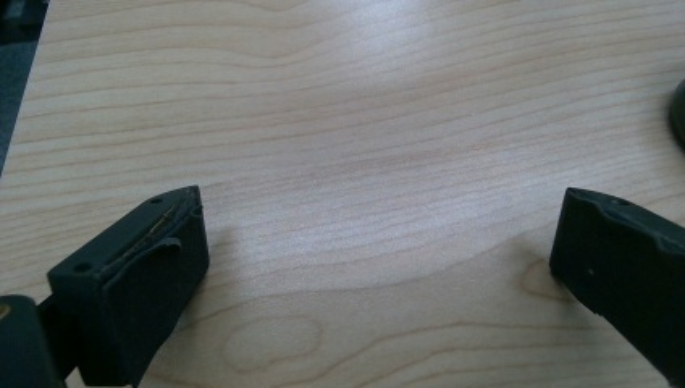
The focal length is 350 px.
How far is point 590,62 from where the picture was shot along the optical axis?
125 mm

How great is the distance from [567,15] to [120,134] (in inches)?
6.64

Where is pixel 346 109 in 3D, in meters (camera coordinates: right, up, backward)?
(0.001, 0.029, -0.118)

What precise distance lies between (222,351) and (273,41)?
10.6 cm

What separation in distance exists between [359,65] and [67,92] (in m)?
0.10

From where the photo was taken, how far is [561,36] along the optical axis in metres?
0.13

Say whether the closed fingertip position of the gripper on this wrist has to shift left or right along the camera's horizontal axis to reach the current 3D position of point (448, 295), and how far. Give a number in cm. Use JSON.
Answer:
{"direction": "right", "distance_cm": 1.9}

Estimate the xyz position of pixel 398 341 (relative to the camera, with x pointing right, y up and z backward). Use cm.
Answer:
(1.4, -3.8, -9.0)

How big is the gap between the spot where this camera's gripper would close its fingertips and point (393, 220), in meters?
0.01

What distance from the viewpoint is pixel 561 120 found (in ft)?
0.38

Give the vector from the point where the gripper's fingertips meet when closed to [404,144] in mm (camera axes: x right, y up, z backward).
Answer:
(10, 18, -1)

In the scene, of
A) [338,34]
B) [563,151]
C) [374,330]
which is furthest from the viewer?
[338,34]

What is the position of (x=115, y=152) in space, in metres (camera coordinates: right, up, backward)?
(-0.074, 0.013, -0.113)

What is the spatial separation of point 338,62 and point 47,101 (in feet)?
0.34

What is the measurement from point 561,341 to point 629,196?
5.1cm

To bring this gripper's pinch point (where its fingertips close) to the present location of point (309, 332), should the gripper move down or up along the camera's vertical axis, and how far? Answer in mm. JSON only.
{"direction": "down", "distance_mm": 34}

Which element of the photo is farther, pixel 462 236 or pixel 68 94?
pixel 68 94

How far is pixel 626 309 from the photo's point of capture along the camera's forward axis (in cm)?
6.7

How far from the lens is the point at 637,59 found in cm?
12.5

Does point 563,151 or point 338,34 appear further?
point 338,34

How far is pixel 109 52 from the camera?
130 mm

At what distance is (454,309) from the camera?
9.2 centimetres

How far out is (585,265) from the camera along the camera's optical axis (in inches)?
2.96

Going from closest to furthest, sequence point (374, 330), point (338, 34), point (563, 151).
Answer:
point (374, 330)
point (563, 151)
point (338, 34)

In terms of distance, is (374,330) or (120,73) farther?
(120,73)

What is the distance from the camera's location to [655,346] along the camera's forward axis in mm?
62

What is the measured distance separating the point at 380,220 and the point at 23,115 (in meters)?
0.13
